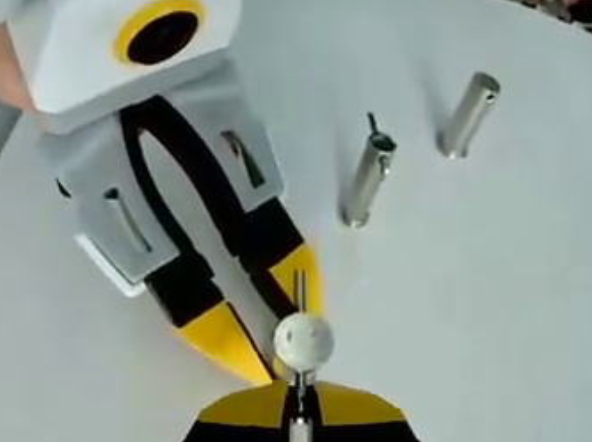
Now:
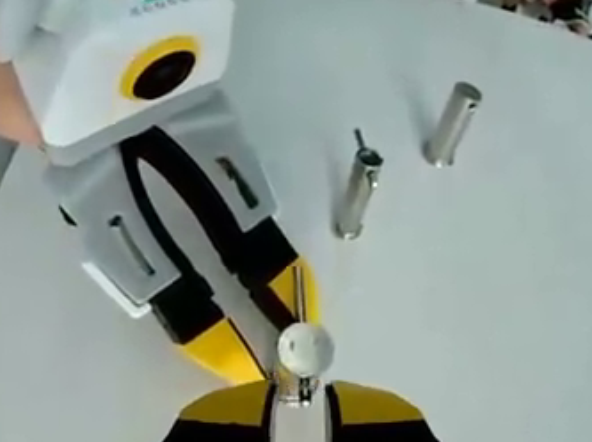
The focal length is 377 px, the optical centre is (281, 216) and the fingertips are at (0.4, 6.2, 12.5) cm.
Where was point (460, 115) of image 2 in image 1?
[477, 107]
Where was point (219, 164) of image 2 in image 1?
[224, 138]
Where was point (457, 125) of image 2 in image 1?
[473, 116]
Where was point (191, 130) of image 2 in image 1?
[195, 101]
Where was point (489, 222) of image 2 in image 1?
[502, 220]
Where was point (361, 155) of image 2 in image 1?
[374, 139]
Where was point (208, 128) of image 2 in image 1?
[214, 99]
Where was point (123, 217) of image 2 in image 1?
[120, 190]
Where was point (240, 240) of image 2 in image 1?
[243, 220]
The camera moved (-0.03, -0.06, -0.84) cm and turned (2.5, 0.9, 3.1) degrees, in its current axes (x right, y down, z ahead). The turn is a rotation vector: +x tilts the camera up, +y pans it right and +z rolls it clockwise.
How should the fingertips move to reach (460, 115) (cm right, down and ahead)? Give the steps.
Match in image 1: (477, 107)
Lens distortion: too large to triangulate
Estimated depth ≈ 21.8 cm
Right of the camera ≈ 11.5 cm
Down from the camera ≈ -6.5 cm
Offset = (right, down, depth) - fingertips = (11.5, -6.5, 21.8) - (0.4, 6.2, 12.5) = (11.1, -12.7, 9.3) cm
Between the fingers? no
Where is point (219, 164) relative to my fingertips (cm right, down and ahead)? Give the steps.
Match in image 1: (224, 138)
Lens distortion: small
Corrected for the turn = (224, 138) rotated by (-2.5, -0.9, -3.1) degrees = (215, 158)
Disparity in y = 158 - 164 = -6 px, too small to triangulate
Estimated depth ≈ 15.6 cm
Right of the camera = (x - centre x) * depth / focal length = (219 - 281) * 15.6 / 377 = -2.6 cm
Down from the camera = (y - centre y) * depth / focal length = (164 - 216) * 15.6 / 377 = -2.2 cm
Offset = (right, down, depth) - fingertips = (-2.6, -2.2, 15.6) - (0.4, 6.2, 12.5) = (-3.0, -8.4, 3.1) cm
Between the fingers? no
